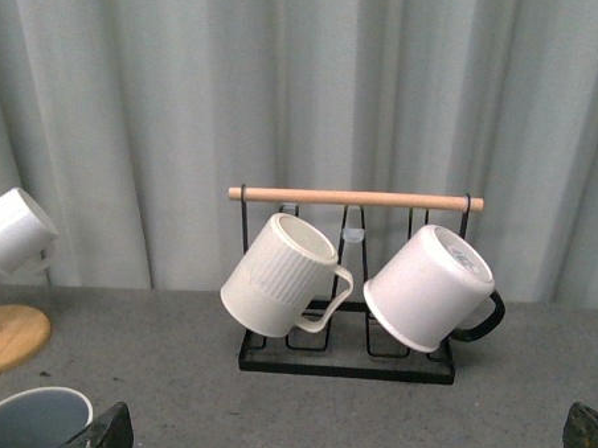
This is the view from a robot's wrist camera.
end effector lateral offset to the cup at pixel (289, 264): Left by 1.4 centimetres
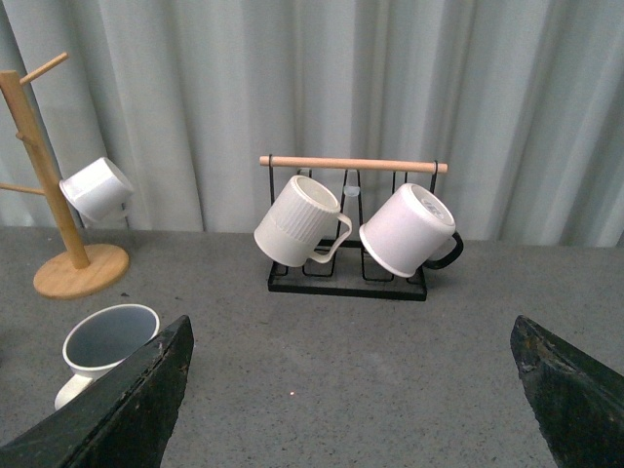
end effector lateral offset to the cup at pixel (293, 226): Left by 3.2 centimetres
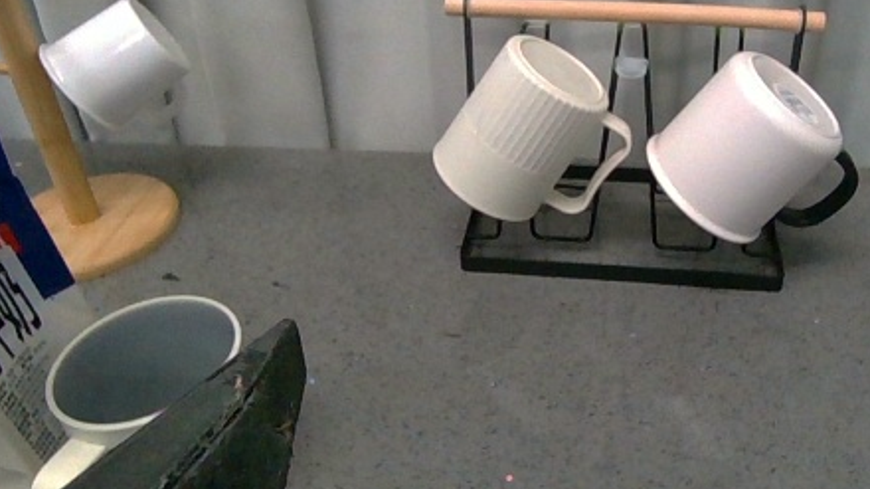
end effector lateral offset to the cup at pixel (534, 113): Left by 1.7 centimetres
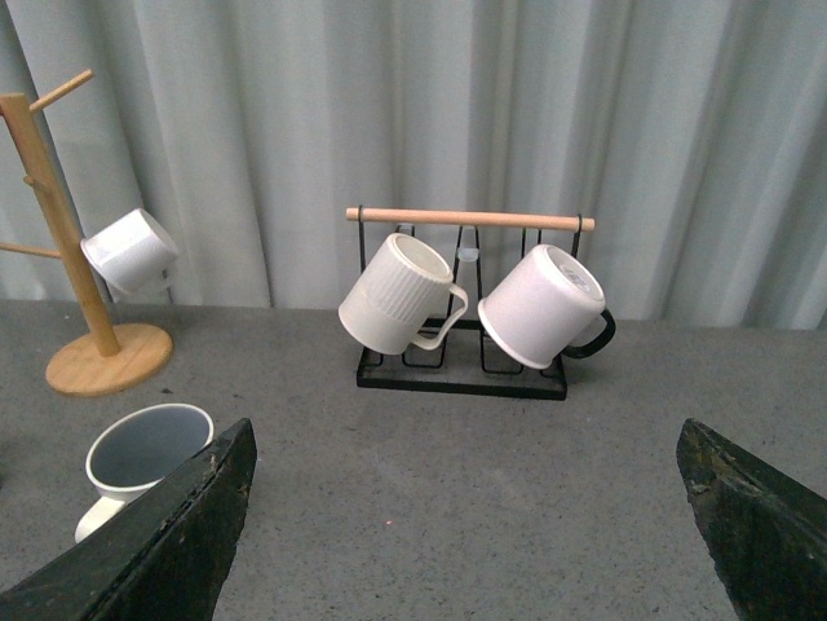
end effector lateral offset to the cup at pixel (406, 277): Left by 1.7 centimetres
